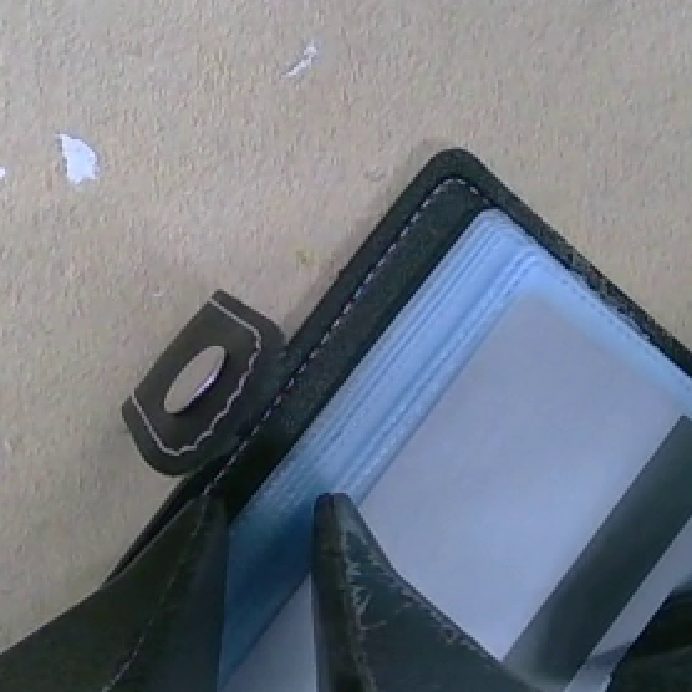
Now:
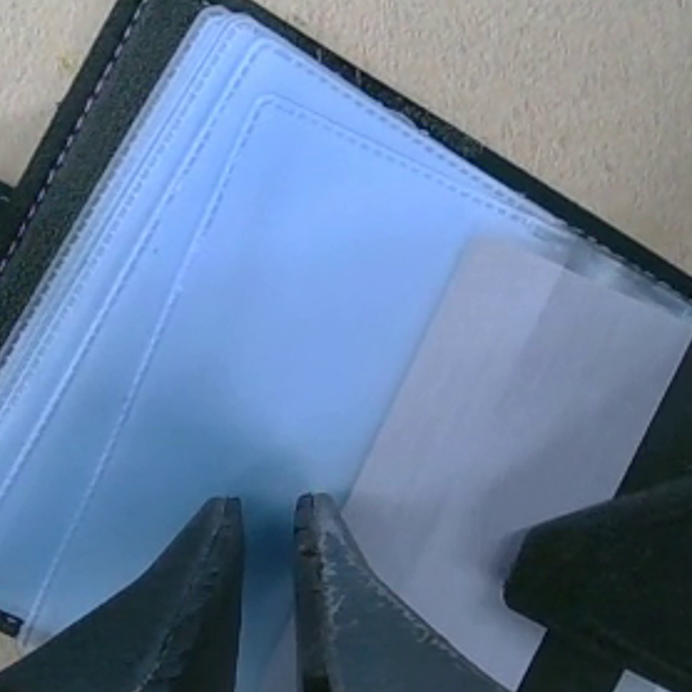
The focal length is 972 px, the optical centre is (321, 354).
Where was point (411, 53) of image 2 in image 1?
[605, 252]
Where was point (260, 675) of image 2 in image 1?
out of view
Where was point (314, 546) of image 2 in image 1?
on the gripper
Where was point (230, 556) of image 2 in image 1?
on the gripper
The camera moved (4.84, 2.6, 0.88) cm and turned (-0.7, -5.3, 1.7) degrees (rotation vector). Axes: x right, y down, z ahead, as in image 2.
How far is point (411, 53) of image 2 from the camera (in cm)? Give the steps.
Match in image 1: (605, 252)
Lens distortion: small
Without the rotation = (605, 252) rotated by (0.7, 5.3, -1.7) degrees = (703, 226)
Parallax in x = 703 - 411 = 292 px
Pixels from centre = 703 - 321 = 382 px
Depth = (focal length × move right - pixels from centre × move ahead) / parallax = (972 × 4.84 - 382 × 0.88) / 292 = (4704.48 - 336.16) / 292 = 4368.32 / 292 = 15.0 cm
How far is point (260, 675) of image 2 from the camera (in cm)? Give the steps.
Match in image 1: out of view, so can't triangulate
Depth by eye ≈ 15.5 cm
